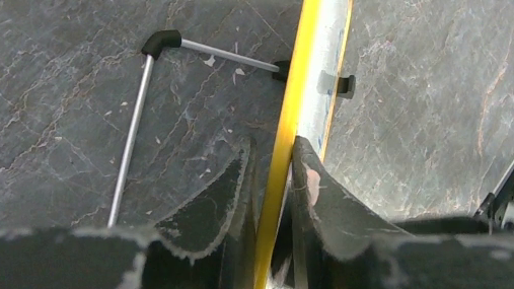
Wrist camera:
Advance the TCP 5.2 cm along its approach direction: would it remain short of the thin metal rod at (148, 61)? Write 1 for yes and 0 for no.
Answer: 1
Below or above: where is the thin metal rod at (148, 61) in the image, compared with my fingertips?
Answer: above
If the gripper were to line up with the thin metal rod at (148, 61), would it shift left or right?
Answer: left
